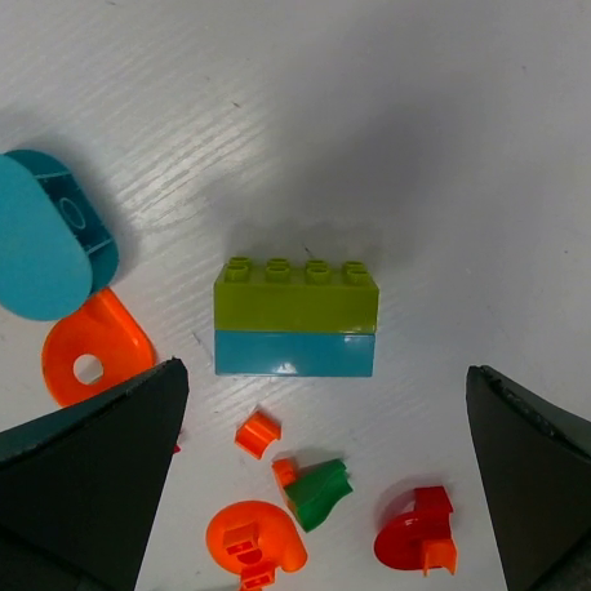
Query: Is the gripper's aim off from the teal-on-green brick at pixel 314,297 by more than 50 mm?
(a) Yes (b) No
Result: (b)
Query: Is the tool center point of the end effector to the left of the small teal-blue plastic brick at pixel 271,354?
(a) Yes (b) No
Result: (b)
